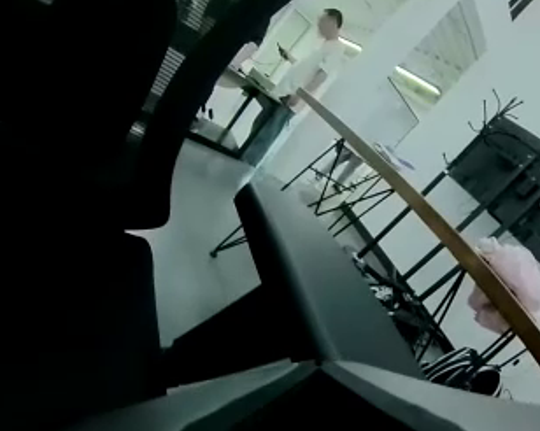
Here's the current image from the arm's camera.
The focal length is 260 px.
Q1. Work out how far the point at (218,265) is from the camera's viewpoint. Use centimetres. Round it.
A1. 110 centimetres.

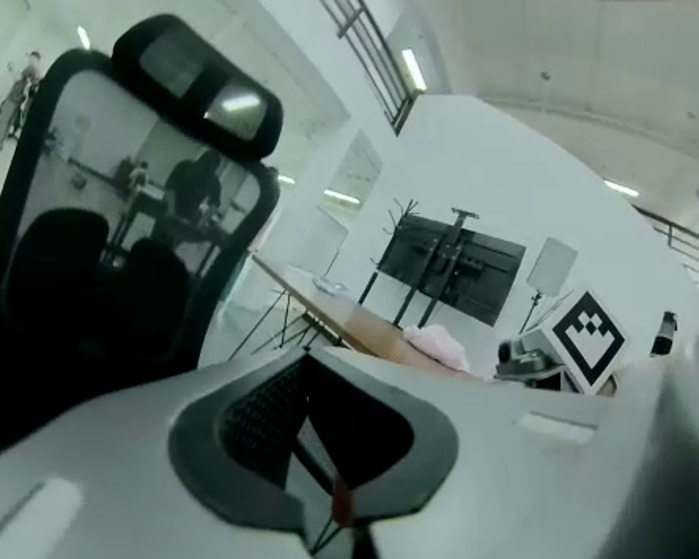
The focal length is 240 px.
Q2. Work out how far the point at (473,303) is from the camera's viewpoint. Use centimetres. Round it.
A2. 190 centimetres.

